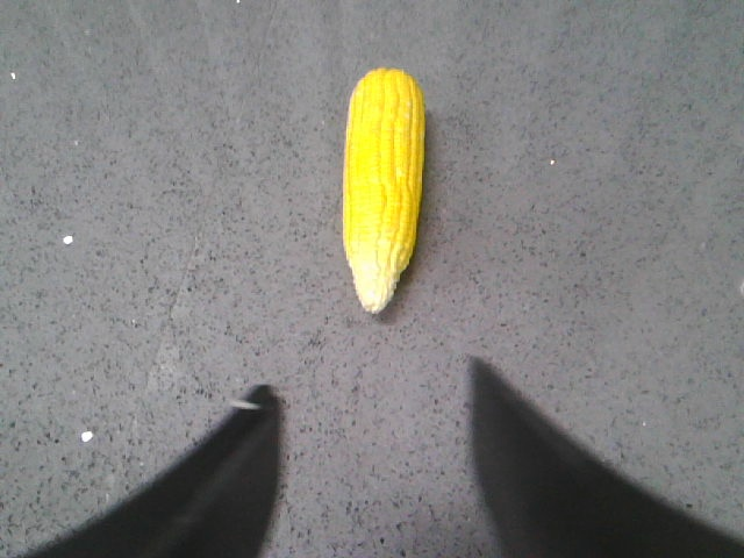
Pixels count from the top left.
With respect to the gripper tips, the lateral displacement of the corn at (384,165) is 0.5 cm to the right.
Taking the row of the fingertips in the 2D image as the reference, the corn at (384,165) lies above it.
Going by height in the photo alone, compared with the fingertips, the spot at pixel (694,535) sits lower.
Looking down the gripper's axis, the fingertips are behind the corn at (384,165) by 23.5 cm.
